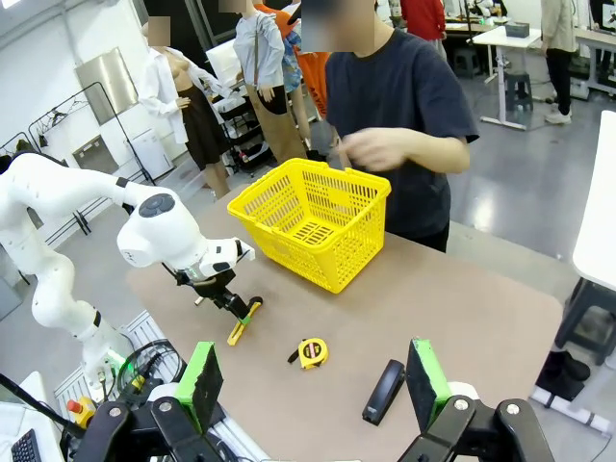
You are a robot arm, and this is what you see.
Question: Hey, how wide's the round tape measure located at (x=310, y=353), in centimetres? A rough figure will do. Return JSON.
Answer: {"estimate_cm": 6}

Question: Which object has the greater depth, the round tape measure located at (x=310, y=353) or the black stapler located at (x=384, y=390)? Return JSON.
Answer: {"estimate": "round tape measure"}

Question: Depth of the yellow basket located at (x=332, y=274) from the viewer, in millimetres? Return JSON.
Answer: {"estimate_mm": 741}

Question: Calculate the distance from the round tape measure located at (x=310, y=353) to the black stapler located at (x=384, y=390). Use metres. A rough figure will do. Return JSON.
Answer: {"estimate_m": 0.18}

